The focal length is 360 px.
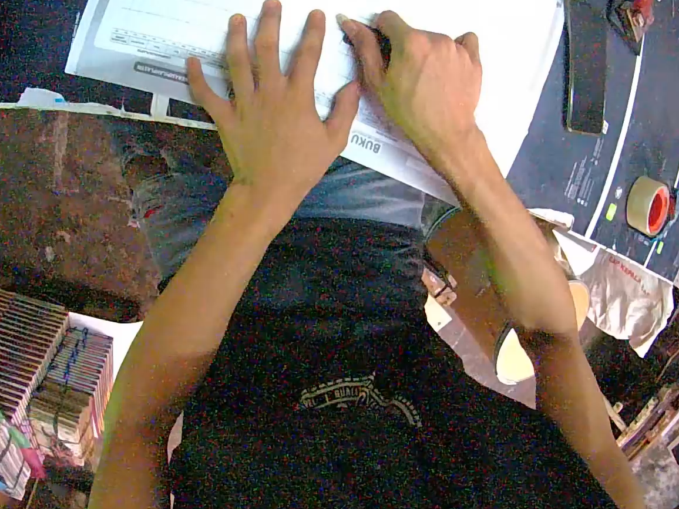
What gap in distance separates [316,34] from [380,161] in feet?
0.422

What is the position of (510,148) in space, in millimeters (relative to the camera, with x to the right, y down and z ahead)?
(187, -112, 347)

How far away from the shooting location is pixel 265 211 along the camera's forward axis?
0.271 m

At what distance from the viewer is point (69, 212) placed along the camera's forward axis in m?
0.972

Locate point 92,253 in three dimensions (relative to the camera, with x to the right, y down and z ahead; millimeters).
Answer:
(-862, -2, 1048)

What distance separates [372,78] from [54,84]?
0.910 ft

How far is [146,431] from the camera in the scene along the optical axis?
0.284 m

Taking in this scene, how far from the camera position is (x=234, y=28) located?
23.4cm

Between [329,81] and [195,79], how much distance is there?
0.369 feet

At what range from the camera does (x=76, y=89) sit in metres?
0.225

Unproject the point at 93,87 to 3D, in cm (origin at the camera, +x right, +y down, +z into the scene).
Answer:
(-20.5, -14.6, 23.0)

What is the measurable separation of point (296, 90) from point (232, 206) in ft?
0.340

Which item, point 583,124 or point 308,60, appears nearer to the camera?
point 308,60

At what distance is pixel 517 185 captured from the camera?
0.377m

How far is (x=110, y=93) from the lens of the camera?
0.776 feet

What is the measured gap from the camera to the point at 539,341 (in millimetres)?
318

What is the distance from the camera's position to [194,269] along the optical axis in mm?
274

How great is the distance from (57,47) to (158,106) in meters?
0.120

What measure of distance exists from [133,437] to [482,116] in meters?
0.481
